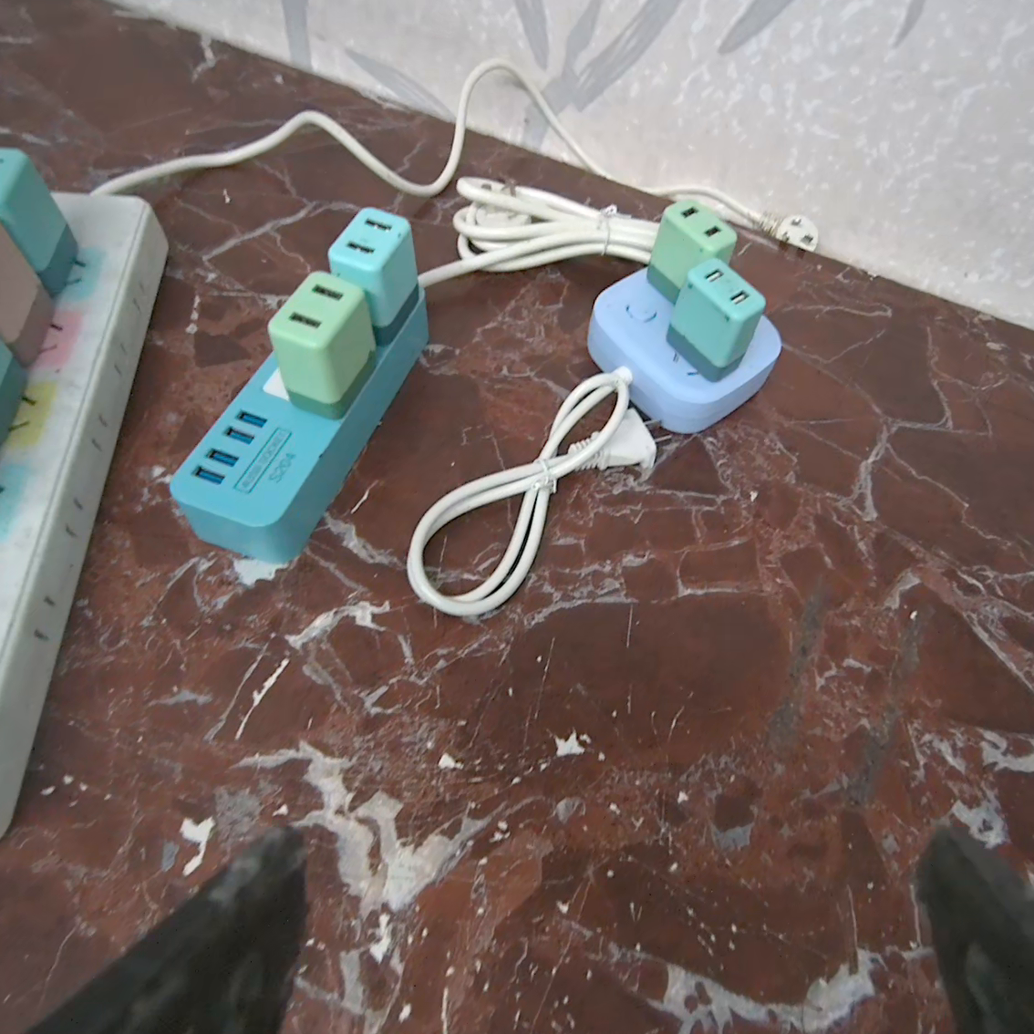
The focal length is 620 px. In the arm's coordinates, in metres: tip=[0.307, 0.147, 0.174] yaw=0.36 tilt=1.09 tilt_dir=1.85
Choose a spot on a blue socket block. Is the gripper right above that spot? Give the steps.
Blue socket block: pixel (261, 478)
Where the gripper would land: (533, 922)
Error right in the picture ~ -0.129 m
Error up in the picture ~ 0.151 m
Picture right, in the arm's axes = (cos(yaw), sin(yaw)) = (cos(0.36), sin(0.36)) = (0.936, 0.352)
Picture up, in the arm's axes = (-sin(yaw), cos(yaw)) = (-0.352, 0.936)
Move = error right * picture right + error up * picture up = -0.129 * (0.936, 0.352) + 0.151 * (-0.352, 0.936) = (-0.174, 0.096) m
New position = tip + move = (0.307, 0.147) + (-0.174, 0.096) = (0.133, 0.243) m
Distance to move = sqrt((-0.174)**2 + 0.096**2) = 0.199 m
Lined up (within 0.02 m)? 0.199 >= 0.02, so no
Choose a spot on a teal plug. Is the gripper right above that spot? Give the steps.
Teal plug: pixel (717, 310)
Where the gripper would land: (533, 922)
Error right in the picture ~ 0.074 m
Error up in the picture ~ 0.242 m
Picture right, in the arm's axes = (cos(yaw), sin(yaw)) = (cos(0.36), sin(0.36)) = (0.936, 0.352)
Picture up, in the arm's axes = (-sin(yaw), cos(yaw)) = (-0.352, 0.936)
Move = error right * picture right + error up * picture up = 0.074 * (0.936, 0.352) + 0.242 * (-0.352, 0.936) = (-0.016, 0.253) m
New position = tip + move = (0.307, 0.147) + (-0.016, 0.253) = (0.291, 0.400) m
Distance to move = sqrt((-0.016)**2 + 0.253**2) = 0.254 m
Lined up (within 0.02 m)? 0.254 >= 0.02, so no
